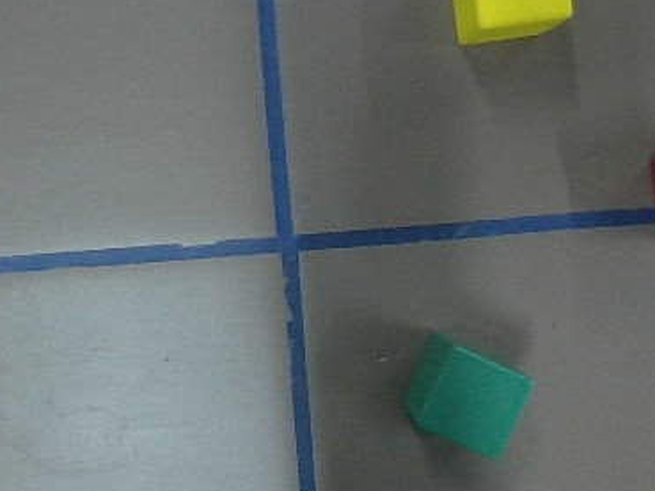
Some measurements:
Prompt: In this picture, how far from the camera is the spot at (506,144)?
Response: 19.6 inches

Prompt: Is the spot at (425,201) less than 9 inches away from where the picture was taken? Return a boolean.
Response: false

Prompt: how far away is the spot at (197,171) from the camera in this shot
Response: 19.0 inches

Prompt: In three-dimensional space, how far apart are the spot at (329,181) and the spot at (506,144)?
Response: 4.2 inches

Prompt: How far off is the spot at (643,240) from whoever took this picture?
Response: 20.0 inches

Prompt: The spot at (180,256) — depth?
Response: 19.0 inches

Prompt: From where this photo was taken, how far away is the spot at (652,7)?
Response: 19.7 inches

Prompt: From where this photo was taken, how far away is the spot at (329,181)?
Response: 19.2 inches

